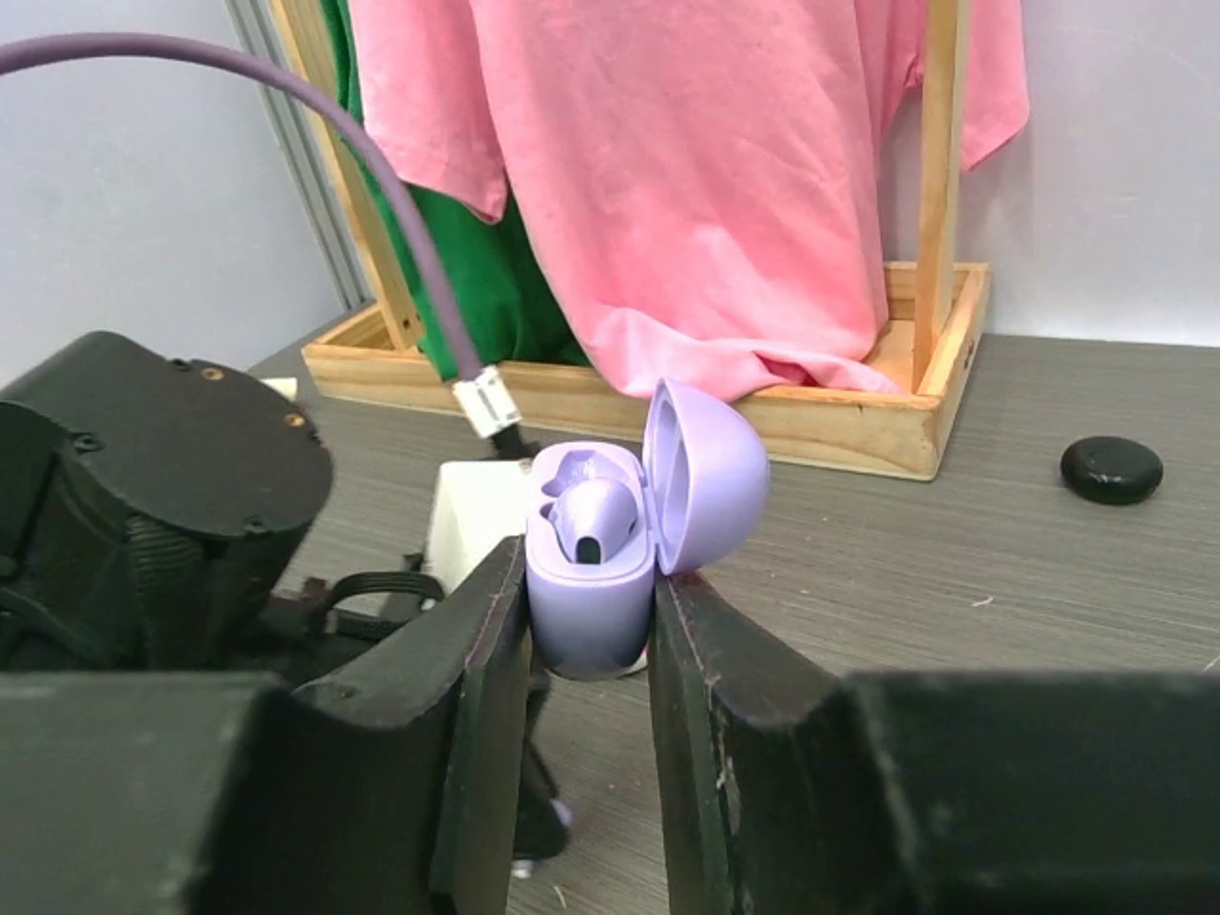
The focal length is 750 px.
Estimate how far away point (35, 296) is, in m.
0.704
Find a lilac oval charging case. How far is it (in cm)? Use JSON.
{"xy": [612, 519], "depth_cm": 11.4}
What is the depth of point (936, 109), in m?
0.427
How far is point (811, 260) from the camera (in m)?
0.542
